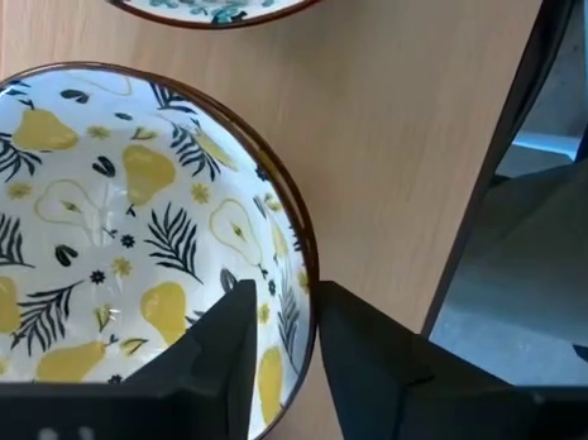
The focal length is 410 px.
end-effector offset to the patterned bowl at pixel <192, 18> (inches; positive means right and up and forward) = (-1.0, 2.8, 0.8)
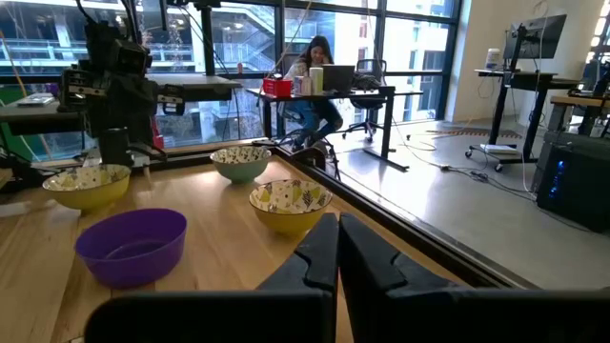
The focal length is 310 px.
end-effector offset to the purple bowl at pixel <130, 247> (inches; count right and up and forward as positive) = (-9.8, -7.0, 9.9)
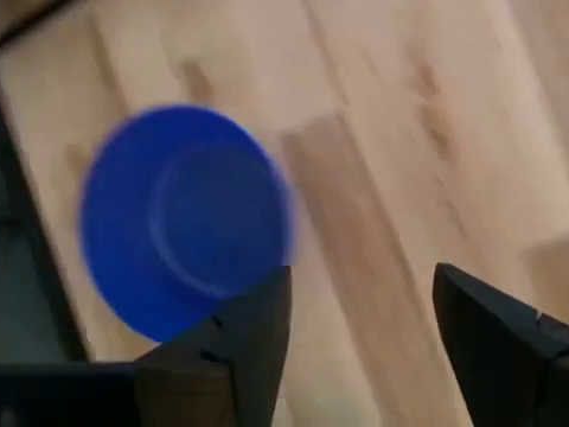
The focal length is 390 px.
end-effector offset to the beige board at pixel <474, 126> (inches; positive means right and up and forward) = (2.4, 1.2, 3.8)
